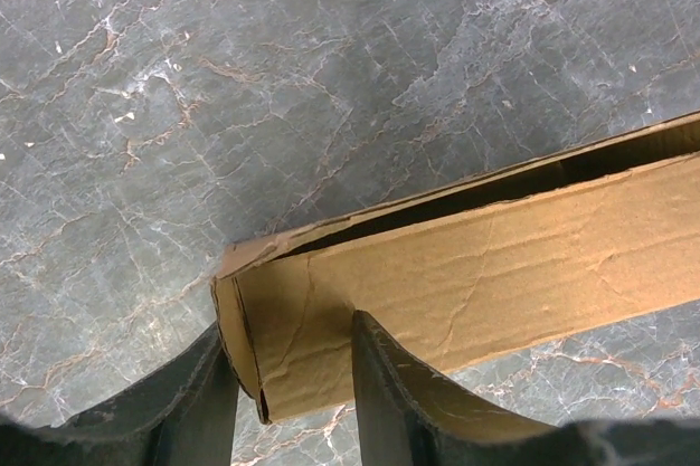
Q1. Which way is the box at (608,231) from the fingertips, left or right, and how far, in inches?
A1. right 3.9

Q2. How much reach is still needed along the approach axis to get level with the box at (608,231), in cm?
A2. 2.3

